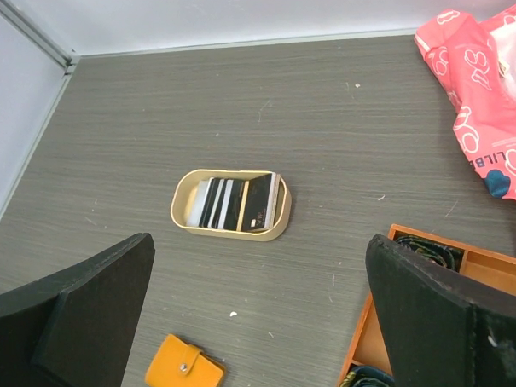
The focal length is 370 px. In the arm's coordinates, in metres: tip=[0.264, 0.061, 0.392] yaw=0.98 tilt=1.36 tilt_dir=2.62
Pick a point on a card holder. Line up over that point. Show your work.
Card holder: at (184, 374)
Where the gripper would land: (350, 335)
Gap right in the image: about -0.227 m
Gap up in the image: about -0.038 m
Image right, in the arm's axes = (cos(yaw), sin(yaw)) = (cos(0.98), sin(0.98)) = (0.557, 0.830)
Image up, in the arm's axes = (-sin(yaw), cos(yaw)) = (-0.830, 0.557)
Move = gap right * image right + gap up * image up = -0.227 * (0.557, 0.830) + (-0.038) * (-0.830, 0.557) = (-0.095, -0.210) m
Goal = tip + move = (0.264, 0.061) + (-0.095, -0.210) = (0.169, -0.149) m
Length of the move = sqrt((-0.095)^2 + (-0.210)^2) = 0.230 m
Lined up before moving (within 0.02 m)? 0.230 >= 0.02, so no
